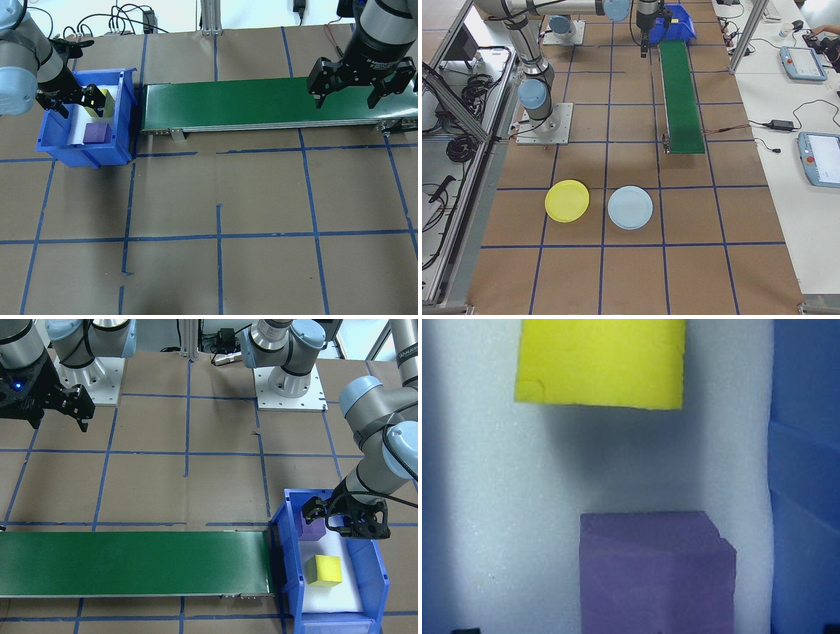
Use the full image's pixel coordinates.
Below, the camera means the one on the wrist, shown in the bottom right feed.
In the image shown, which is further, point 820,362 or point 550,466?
point 550,466

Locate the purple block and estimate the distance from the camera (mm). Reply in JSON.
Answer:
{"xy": [657, 606], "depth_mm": 212}

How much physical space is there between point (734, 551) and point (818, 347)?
3.29 inches

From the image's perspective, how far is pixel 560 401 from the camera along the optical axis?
0.194 metres

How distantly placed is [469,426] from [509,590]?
81mm

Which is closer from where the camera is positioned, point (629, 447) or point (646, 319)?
point (646, 319)

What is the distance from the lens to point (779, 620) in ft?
0.899

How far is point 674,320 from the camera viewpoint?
192mm

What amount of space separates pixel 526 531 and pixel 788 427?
0.422 feet

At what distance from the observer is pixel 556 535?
0.266m

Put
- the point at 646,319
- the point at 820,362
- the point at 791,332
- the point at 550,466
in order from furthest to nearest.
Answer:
the point at 550,466, the point at 791,332, the point at 820,362, the point at 646,319

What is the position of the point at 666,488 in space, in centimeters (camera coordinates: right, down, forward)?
(1.7, 0.6, 26.6)

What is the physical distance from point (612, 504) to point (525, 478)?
0.043 meters

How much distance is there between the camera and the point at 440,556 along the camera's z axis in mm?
264

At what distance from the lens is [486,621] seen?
271mm

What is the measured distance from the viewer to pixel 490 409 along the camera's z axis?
0.253m

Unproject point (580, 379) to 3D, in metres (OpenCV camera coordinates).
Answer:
(-0.018, -0.034, 0.193)

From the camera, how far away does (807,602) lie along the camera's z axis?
239 millimetres
